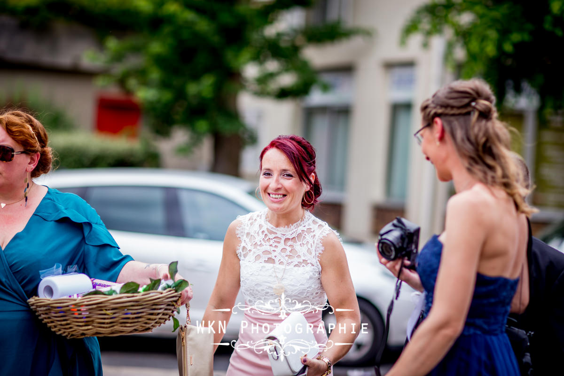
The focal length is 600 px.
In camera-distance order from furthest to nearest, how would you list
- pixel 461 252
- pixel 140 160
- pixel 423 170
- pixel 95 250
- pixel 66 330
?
pixel 140 160, pixel 423 170, pixel 95 250, pixel 66 330, pixel 461 252

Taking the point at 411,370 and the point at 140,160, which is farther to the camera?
the point at 140,160

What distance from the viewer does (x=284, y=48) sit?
35.7ft

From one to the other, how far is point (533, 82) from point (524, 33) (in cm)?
85

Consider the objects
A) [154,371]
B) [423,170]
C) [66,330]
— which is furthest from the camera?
[423,170]

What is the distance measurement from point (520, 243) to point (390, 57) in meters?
11.3

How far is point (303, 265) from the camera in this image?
110 inches

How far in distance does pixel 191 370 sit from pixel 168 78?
8.85 metres

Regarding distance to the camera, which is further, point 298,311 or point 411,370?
point 298,311

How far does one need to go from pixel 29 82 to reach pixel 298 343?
53.4 feet

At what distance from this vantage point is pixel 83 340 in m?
2.70

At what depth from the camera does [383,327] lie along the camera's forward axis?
562 centimetres

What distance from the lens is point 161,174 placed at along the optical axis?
6301 mm

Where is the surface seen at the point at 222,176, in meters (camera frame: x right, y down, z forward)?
(-0.71, -0.14, 7.10)

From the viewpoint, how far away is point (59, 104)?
16922 mm

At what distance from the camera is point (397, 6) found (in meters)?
12.8

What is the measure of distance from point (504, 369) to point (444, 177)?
29.6 inches

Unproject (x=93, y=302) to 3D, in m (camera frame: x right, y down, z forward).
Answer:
(-0.71, 0.44, 2.26)

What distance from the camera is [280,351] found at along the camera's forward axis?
2.47 metres

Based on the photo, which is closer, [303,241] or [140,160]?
[303,241]

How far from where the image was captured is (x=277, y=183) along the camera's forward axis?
278 cm

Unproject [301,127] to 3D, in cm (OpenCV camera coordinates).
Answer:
(50, -157, 1552)

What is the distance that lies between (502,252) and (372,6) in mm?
12151
